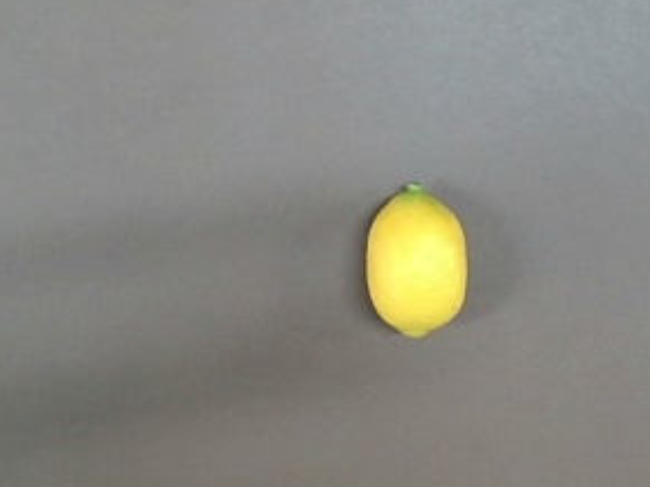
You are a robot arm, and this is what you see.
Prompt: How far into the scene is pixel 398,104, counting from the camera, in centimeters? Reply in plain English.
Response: The camera is separated from pixel 398,104 by 54.8 centimeters.

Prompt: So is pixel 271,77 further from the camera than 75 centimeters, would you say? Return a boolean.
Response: False

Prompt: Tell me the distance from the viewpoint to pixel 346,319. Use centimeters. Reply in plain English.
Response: From the lens, pixel 346,319 is about 57.5 centimeters away.

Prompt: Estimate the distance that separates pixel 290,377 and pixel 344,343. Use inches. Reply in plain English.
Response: distance from pixel 290,377 to pixel 344,343 is roughly 1.7 inches

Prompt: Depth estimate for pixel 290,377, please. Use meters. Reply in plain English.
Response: Looking through the camera, pixel 290,377 is about 0.585 meters away.

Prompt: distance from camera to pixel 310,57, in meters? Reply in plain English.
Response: Pixel 310,57 has a depth from the camera of 0.548 meters.

